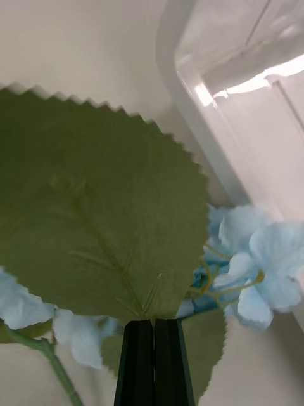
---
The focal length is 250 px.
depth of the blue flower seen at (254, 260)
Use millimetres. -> 148 millimetres
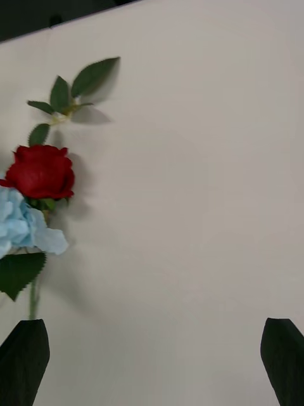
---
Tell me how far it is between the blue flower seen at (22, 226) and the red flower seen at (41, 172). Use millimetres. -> 63 millimetres
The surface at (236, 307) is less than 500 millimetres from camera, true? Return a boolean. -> true
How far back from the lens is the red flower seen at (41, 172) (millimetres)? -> 274 millimetres
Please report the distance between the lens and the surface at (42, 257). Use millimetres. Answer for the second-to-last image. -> 98 millimetres
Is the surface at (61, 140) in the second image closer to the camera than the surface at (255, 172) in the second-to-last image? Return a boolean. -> false
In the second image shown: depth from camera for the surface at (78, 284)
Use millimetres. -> 303 millimetres
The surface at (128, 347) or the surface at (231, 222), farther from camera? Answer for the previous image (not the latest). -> the surface at (231, 222)
